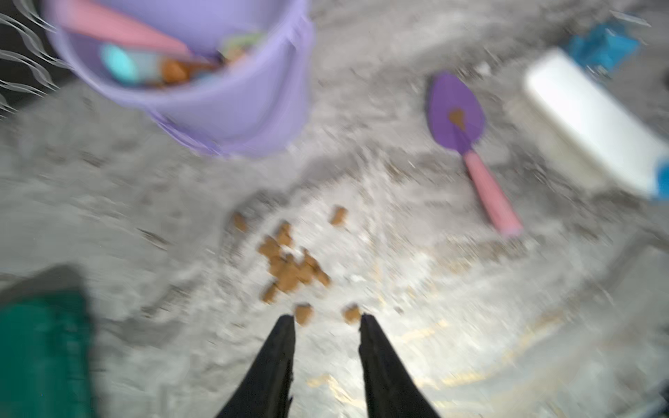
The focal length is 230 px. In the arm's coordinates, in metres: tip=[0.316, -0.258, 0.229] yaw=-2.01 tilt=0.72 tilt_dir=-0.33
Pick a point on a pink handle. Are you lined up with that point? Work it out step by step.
Pink handle: at (507, 224)
Where the gripper would land, going straight down: (345, 282)
Gap right in the image: about 0.187 m
Gap up in the image: about 0.061 m
Image right, in the arm's axes = (cos(yaw), sin(yaw)) = (cos(-2.01), sin(-2.01)) = (-0.425, -0.905)
Image up, in the arm's axes = (-sin(yaw), cos(yaw)) = (0.905, -0.425)
Move = gap right * image right + gap up * image up = 0.187 * (-0.425, -0.905) + 0.061 * (0.905, -0.425) = (-0.024, -0.195) m
Target = tip + move = (0.316, -0.258) + (-0.024, -0.195) = (0.292, -0.453) m
Length of the move = sqrt((-0.024)^2 + (-0.195)^2) = 0.196 m
Lined up (within 0.02 m)? 0.196 >= 0.02, so no
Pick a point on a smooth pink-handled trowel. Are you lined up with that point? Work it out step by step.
Smooth pink-handled trowel: at (456, 118)
Where the gripper would land, going straight down: (345, 282)
Gap right in the image: about 0.159 m
Gap up in the image: about 0.204 m
Image right, in the arm's axes = (cos(yaw), sin(yaw)) = (cos(-2.01), sin(-2.01)) = (-0.425, -0.905)
Image up, in the arm's axes = (-sin(yaw), cos(yaw)) = (0.905, -0.425)
Move = gap right * image right + gap up * image up = 0.159 * (-0.425, -0.905) + 0.204 * (0.905, -0.425) = (0.117, -0.231) m
Target = tip + move = (0.316, -0.258) + (0.117, -0.231) = (0.433, -0.489) m
Length of the move = sqrt(0.117^2 + (-0.231)^2) = 0.259 m
Lined up (within 0.02 m)? 0.259 >= 0.02, so no
